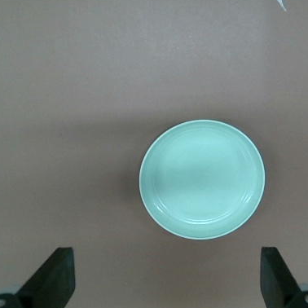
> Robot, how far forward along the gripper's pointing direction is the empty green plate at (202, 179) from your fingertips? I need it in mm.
353 millimetres
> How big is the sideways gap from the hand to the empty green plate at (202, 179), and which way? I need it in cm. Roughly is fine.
Right 3 centimetres
